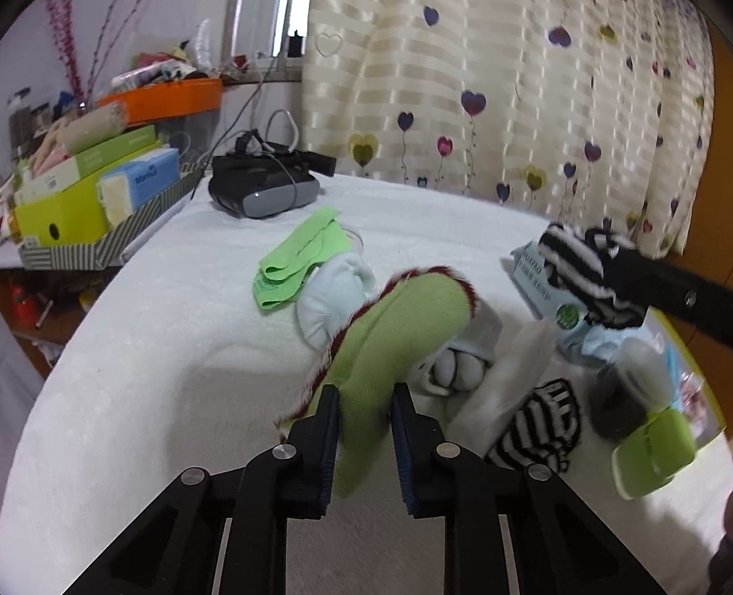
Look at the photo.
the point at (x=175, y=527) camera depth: 1.6 inches
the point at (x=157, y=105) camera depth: 15.7 inches
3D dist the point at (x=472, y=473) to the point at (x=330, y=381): 2.9 inches
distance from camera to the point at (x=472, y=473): 2.5 inches
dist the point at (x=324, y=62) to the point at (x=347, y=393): 22.3 inches
